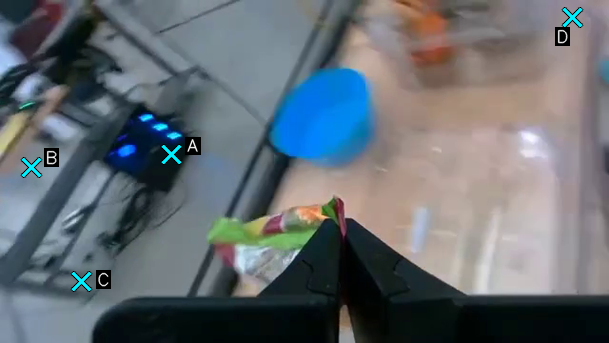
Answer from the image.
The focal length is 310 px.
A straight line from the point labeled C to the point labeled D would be 2.60 m long.
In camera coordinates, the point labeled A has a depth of 2.06 m.
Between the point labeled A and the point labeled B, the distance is 1.01 m.
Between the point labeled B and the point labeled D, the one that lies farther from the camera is the point labeled B.
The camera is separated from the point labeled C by 2.02 m.
